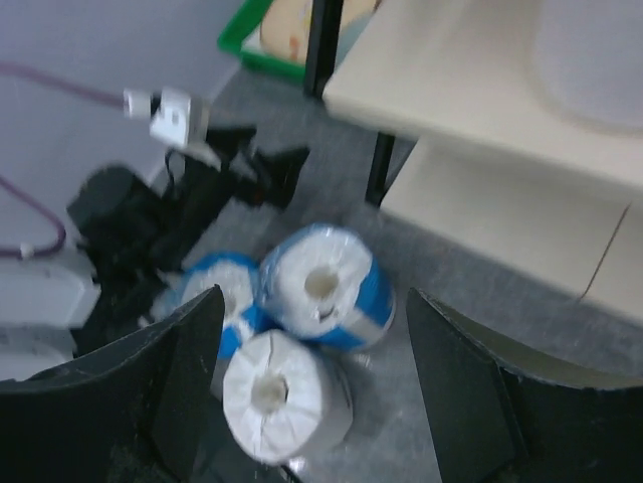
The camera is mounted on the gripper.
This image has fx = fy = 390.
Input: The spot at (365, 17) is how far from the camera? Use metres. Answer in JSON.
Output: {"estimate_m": 0.549}
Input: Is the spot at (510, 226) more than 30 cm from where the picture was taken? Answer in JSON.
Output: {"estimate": true}
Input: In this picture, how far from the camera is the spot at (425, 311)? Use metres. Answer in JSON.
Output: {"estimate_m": 0.124}
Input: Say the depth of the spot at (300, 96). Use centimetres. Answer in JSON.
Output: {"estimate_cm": 62.0}
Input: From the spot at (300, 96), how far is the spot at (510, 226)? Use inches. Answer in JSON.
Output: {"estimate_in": 14.8}
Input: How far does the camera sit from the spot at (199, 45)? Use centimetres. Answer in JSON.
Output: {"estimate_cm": 69.3}
